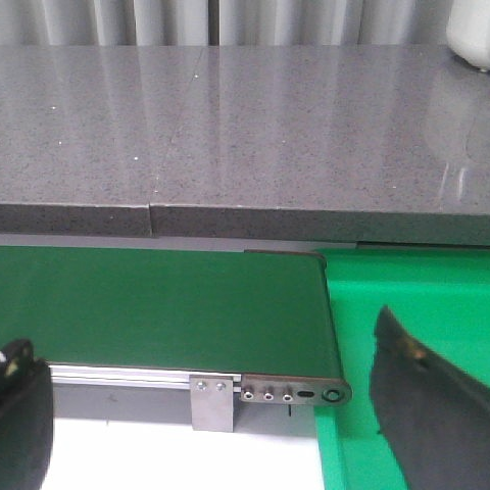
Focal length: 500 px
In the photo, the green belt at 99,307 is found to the left of the gripper.
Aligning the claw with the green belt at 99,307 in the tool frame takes 9.1 cm to the left and 14.6 cm down.
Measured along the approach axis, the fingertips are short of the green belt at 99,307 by 29.4 cm.
